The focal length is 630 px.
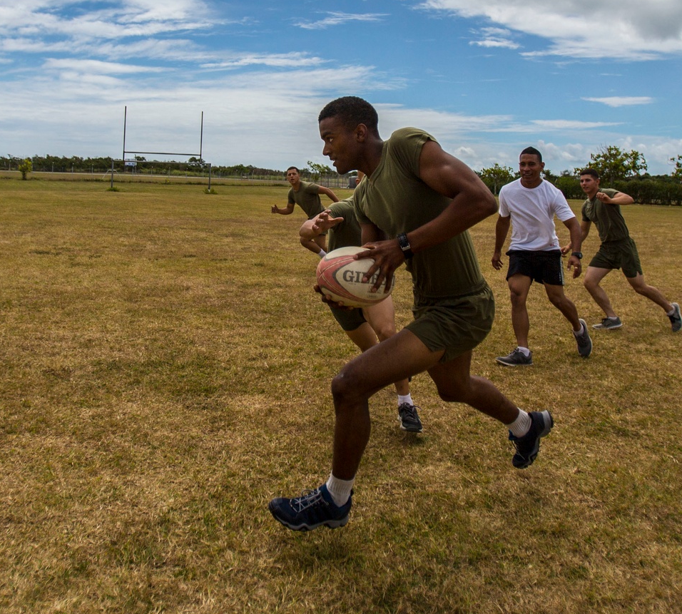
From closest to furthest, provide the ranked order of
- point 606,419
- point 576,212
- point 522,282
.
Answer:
point 606,419, point 522,282, point 576,212

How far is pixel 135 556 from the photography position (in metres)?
3.20

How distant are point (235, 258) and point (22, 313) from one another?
244 inches

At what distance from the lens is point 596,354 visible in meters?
7.30

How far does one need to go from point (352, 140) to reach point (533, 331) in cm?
568

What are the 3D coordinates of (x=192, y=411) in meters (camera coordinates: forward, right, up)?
(5.13, -1.21, -0.85)

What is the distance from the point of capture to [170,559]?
3.19 metres

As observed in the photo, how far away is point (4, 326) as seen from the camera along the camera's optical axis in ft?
24.3

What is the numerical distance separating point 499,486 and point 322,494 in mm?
1304

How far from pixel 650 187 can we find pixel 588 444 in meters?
58.7

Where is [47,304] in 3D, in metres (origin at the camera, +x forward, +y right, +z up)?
(8.63, -4.03, 0.04)

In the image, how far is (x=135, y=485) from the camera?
12.8 feet

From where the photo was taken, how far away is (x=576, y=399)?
574 centimetres

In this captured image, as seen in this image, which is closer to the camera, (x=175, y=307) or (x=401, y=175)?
(x=401, y=175)

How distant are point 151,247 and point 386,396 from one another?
34.6 ft

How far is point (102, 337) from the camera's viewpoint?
23.5 feet

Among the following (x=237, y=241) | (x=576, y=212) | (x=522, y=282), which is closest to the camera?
(x=522, y=282)

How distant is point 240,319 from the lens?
829 cm

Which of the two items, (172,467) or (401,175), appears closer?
(401,175)

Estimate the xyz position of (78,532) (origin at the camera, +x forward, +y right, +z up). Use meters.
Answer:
(3.37, -1.41, -1.21)

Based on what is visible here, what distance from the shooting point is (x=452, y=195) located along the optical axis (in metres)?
3.08

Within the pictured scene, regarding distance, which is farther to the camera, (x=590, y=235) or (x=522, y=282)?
(x=590, y=235)

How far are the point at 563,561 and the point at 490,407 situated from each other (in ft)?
3.21
